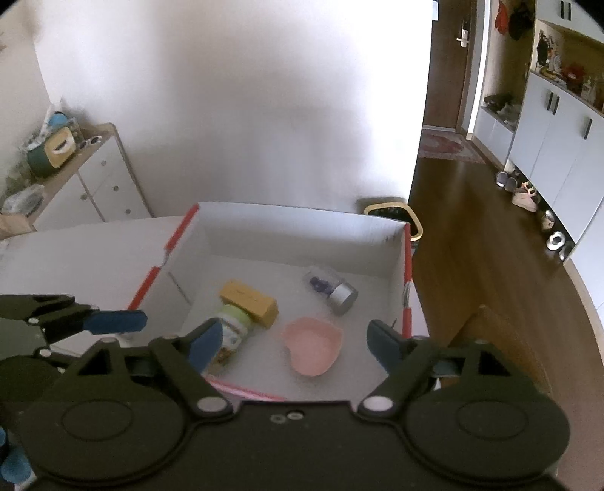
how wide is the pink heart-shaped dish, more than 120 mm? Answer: No.
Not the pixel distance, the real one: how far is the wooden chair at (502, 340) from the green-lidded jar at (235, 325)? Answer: 347 mm.
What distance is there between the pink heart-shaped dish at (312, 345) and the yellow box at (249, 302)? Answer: 92 mm.
